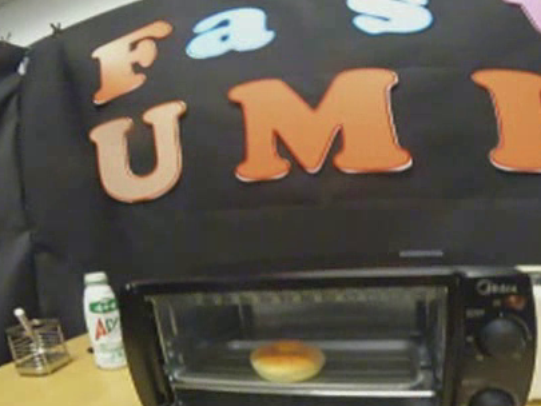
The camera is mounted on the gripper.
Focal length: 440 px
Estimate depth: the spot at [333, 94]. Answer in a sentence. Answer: The spot at [333, 94] lies at roughly 906 millimeters from the camera.
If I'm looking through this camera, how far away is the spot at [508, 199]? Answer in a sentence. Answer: The range from the camera to the spot at [508, 199] is 781 millimeters.
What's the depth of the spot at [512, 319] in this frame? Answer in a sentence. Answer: The depth of the spot at [512, 319] is 263 millimeters.
